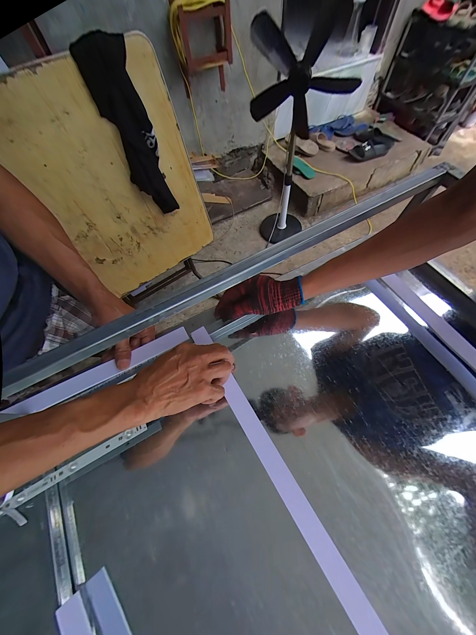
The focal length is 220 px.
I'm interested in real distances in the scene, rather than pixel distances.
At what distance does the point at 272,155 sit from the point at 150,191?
1311 mm

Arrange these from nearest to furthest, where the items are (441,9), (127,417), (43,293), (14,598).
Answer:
(127,417), (43,293), (14,598), (441,9)

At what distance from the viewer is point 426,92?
155.1cm

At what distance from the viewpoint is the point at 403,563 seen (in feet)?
0.925

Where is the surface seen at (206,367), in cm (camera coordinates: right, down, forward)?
(-4.3, 6.9, 30.8)

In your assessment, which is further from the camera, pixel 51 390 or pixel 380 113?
pixel 380 113

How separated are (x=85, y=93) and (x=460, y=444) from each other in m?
1.211

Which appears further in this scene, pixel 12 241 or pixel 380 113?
pixel 380 113

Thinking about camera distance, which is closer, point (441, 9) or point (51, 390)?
point (51, 390)

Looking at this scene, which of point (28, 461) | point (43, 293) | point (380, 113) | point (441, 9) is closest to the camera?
point (28, 461)

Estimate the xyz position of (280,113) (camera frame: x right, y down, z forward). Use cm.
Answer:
(27.4, -131.4, 144.9)

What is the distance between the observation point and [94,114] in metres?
0.554

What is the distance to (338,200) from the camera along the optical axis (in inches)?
60.75

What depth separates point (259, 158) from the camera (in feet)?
5.769

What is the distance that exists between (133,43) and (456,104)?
2.043 meters

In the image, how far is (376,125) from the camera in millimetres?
1625

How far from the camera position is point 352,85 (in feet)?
2.587

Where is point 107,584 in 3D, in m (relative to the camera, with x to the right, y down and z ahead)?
(-0.175, 0.358, 0.301)

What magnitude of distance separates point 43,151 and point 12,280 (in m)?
0.424

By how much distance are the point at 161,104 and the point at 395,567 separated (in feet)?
3.259

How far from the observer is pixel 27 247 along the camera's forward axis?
1.122 feet

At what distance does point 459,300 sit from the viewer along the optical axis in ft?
1.362

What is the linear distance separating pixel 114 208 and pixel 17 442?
72.4 cm
